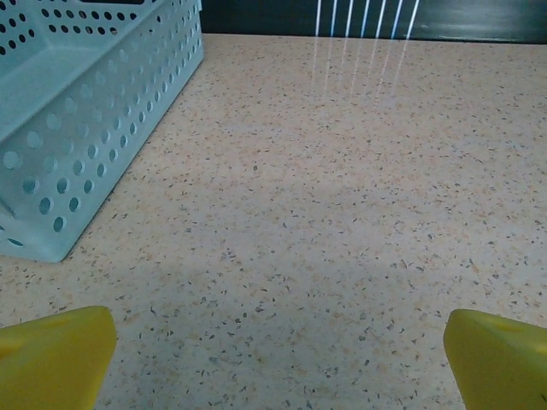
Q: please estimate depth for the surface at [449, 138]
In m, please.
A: 0.268 m
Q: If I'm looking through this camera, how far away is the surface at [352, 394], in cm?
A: 14.6 cm
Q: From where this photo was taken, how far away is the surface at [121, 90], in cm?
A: 21.7 cm
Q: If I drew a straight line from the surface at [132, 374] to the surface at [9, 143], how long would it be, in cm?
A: 11.6 cm
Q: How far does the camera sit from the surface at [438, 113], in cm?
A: 29.3 cm
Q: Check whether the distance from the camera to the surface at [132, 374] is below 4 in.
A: No
